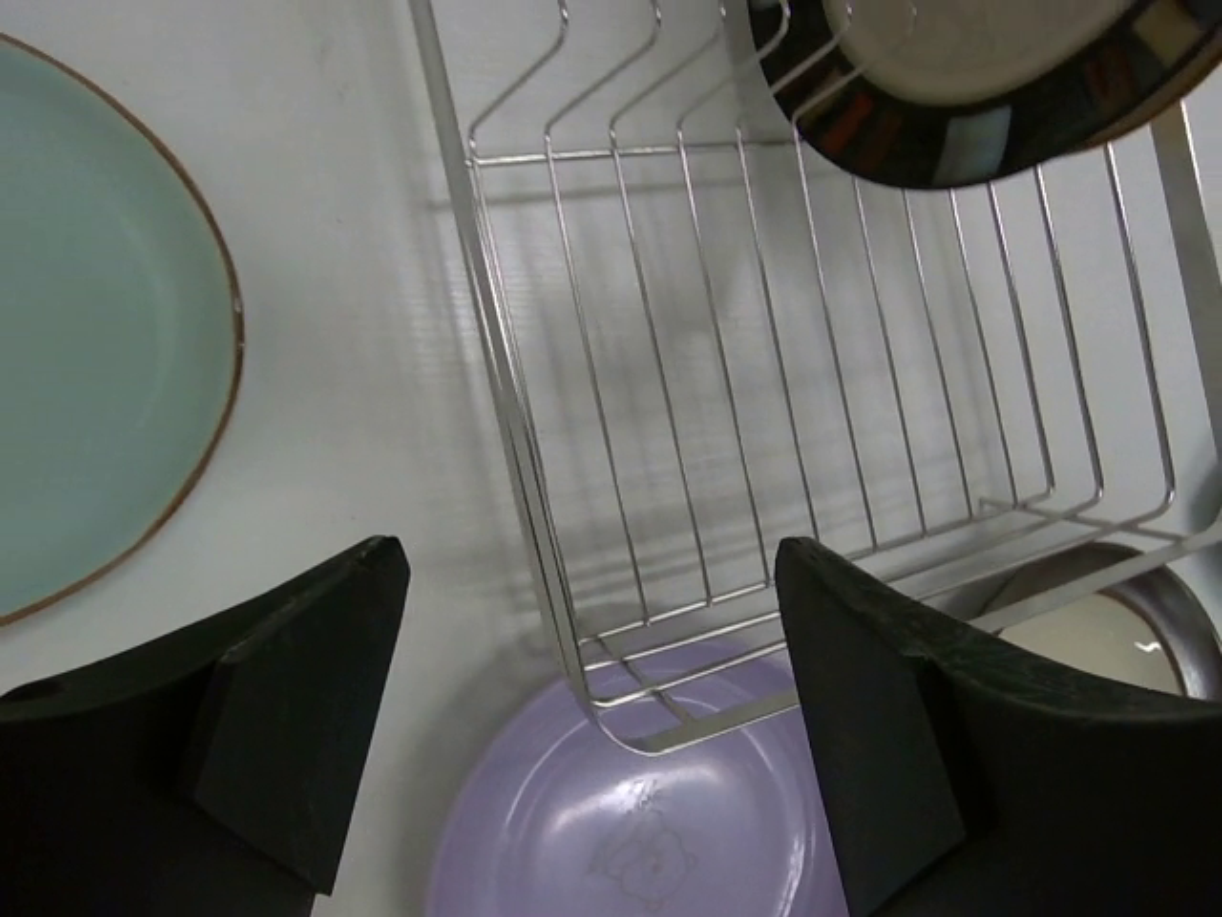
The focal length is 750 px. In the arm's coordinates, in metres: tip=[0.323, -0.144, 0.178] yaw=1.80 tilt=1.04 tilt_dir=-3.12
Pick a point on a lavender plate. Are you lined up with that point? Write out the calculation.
Lavender plate: at (566, 826)
Going straight down, the gripper lands at: (466, 554)
Error right in the picture ≈ 0.043 m
Error up in the picture ≈ -0.111 m
Picture right, in the arm's axes = (cos(yaw), sin(yaw)) = (cos(1.80), sin(1.80)) = (-0.227, 0.974)
Picture up, in the arm's axes = (-sin(yaw), cos(yaw)) = (-0.974, -0.227)
Move = error right * picture right + error up * picture up = 0.043 * (-0.227, 0.974) + (-0.111) * (-0.974, -0.227) = (0.098, 0.067) m
Goal = tip + move = (0.323, -0.144) + (0.098, 0.067) = (0.421, -0.077) m
Distance to move = sqrt(0.098^2 + 0.067^2) = 0.119 m
Lined up (within 0.02 m)? 0.119 >= 0.02, so no
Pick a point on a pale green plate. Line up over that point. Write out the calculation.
Pale green plate: at (121, 306)
Going straight down, the gripper lands at: (466, 554)
Error right in the picture ≈ -0.124 m
Error up in the picture ≈ 0.086 m
Picture right, in the arm's axes = (cos(yaw), sin(yaw)) = (cos(1.80), sin(1.80)) = (-0.227, 0.974)
Picture up, in the arm's axes = (-sin(yaw), cos(yaw)) = (-0.974, -0.227)
Move = error right * picture right + error up * picture up = -0.124 * (-0.227, 0.974) + 0.086 * (-0.974, -0.227) = (-0.056, -0.140) m
Goal = tip + move = (0.323, -0.144) + (-0.056, -0.140) = (0.267, -0.284) m
Distance to move = sqrt((-0.056)^2 + (-0.140)^2) = 0.151 m
Lined up already (within 0.02 m)? 0.151 >= 0.02, so no
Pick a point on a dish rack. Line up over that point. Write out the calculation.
Dish rack: at (749, 348)
Going straight down, the gripper lands at: (466, 554)
Error right in the picture ≈ 0.129 m
Error up in the picture ≈ 0.096 m
Picture right, in the arm's axes = (cos(yaw), sin(yaw)) = (cos(1.80), sin(1.80)) = (-0.227, 0.974)
Picture up, in the arm's axes = (-sin(yaw), cos(yaw)) = (-0.974, -0.227)
Move = error right * picture right + error up * picture up = 0.129 * (-0.227, 0.974) + 0.096 * (-0.974, -0.227) = (-0.123, 0.104) m
Goal = tip + move = (0.323, -0.144) + (-0.123, 0.104) = (0.200, -0.040) m
Distance to move = sqrt((-0.123)^2 + 0.104^2) = 0.161 m
Lined up already (within 0.02 m)? 0.161 >= 0.02, so no
